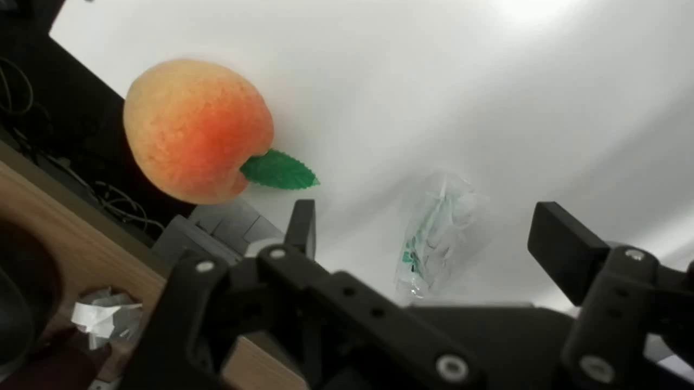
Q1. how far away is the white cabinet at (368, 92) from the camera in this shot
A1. roughly 24.8 cm

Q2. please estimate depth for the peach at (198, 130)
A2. roughly 22.0 cm

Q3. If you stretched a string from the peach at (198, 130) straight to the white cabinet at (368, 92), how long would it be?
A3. roughly 10.4 cm

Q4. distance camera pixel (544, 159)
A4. roughly 24.8 cm

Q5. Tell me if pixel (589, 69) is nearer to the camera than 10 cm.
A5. no

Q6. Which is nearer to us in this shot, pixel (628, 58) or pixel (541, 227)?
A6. pixel (541, 227)

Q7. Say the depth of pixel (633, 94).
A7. roughly 22.7 cm

